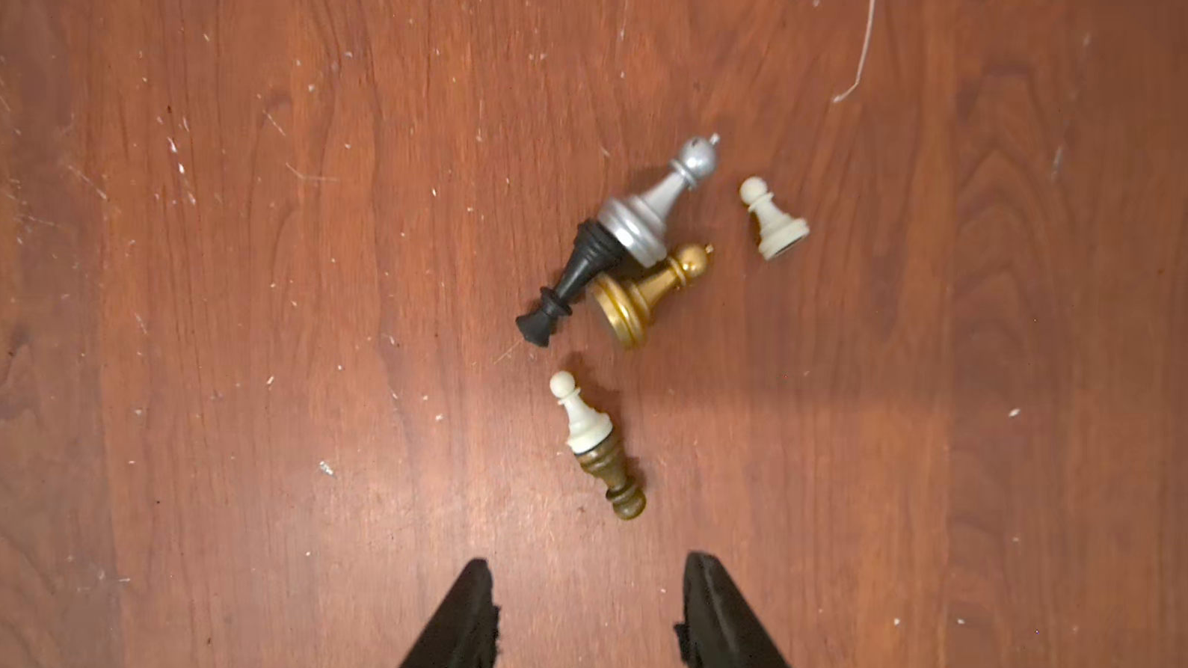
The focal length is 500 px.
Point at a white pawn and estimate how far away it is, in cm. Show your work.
Pixel: (782, 231)
Opposite edges: (745, 180), (790, 247)
Apparent span = √((790 - 745)² + (247 - 180)²) = 81 px
Actual span ≈ 2.5 cm
Distance from the camera = focal length × actual span / apparent span = 500 × 2.5 / 81 = 15.4 cm
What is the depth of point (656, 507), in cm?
17.5
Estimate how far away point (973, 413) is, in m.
0.167
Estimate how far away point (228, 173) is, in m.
0.178
